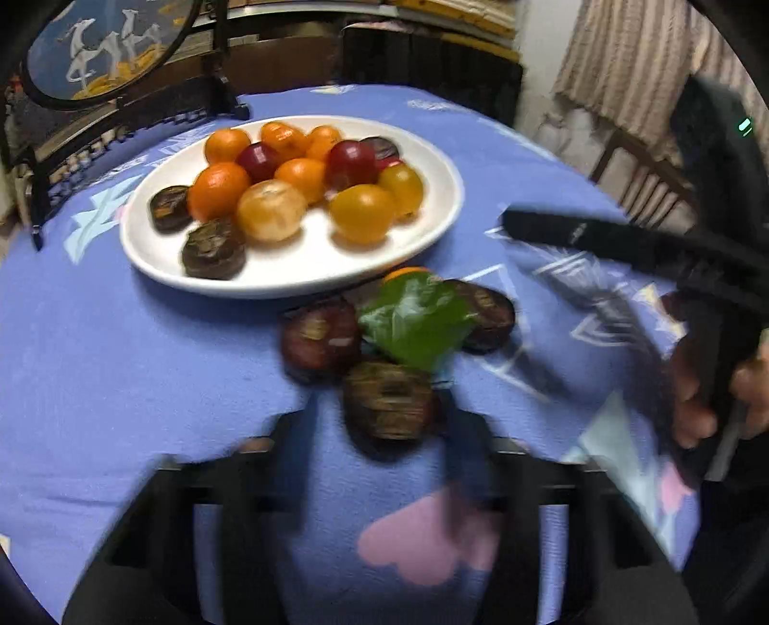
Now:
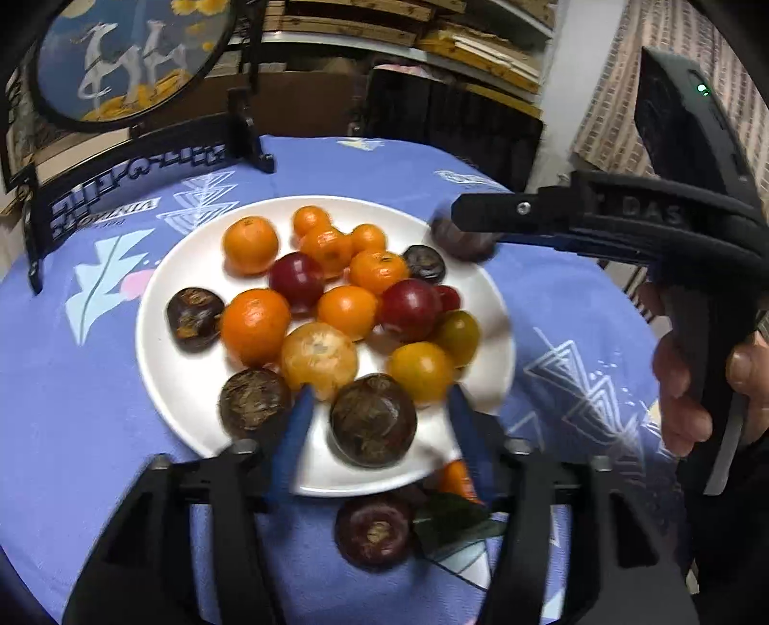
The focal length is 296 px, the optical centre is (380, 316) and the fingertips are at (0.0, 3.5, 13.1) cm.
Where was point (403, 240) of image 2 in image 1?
[360, 135]
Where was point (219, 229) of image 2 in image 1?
[196, 149]
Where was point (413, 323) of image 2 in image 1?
[352, 169]
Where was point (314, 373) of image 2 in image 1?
[262, 208]
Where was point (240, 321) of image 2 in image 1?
[204, 182]
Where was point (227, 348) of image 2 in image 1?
[195, 214]
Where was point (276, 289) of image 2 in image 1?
[237, 164]
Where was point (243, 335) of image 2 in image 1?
[205, 192]
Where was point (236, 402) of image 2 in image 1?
[193, 239]
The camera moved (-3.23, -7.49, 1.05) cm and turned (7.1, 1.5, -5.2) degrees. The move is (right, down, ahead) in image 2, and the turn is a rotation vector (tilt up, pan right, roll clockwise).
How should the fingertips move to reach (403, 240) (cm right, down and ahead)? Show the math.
Same point in image 1: (360, 135)
Lens distortion: too large to triangulate
Depth by eye ≈ 27.2 cm
Right of the camera ≈ 2.2 cm
Down from the camera ≈ -7.2 cm
Offset = (right, down, depth) - fingertips = (2.2, -7.2, 27.2) - (0.0, 3.5, 13.1) = (2.2, -10.7, 14.1) cm
Would closing now pinch that exact spot? no
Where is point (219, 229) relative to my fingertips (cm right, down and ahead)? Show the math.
Same point in image 1: (196, 149)
Lens distortion: too large to triangulate
Depth by eye ≈ 21.5 cm
Right of the camera ≈ -13.6 cm
Down from the camera ≈ -7.4 cm
Offset = (right, down, depth) - fingertips = (-13.6, -7.4, 21.5) - (0.0, 3.5, 13.1) = (-13.6, -10.9, 8.4) cm
Would closing now pinch that exact spot? no
